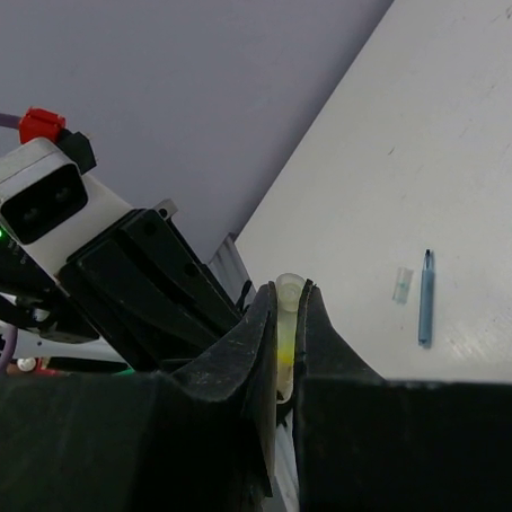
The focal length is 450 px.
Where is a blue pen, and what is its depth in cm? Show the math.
Pixel: (427, 270)
Endpoints: (424, 347), (429, 251)
Span in the image = sqrt((429 - 424)^2 + (347 - 251)^2) = 96 px
Actual span ≈ 10.6 cm
Distance from the camera = focal length * actual span / span in the image = 450 * 10.6 / 96 = 49.7 cm
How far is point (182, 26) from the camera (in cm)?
65.5
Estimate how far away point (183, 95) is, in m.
0.707
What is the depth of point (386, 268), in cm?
53.9
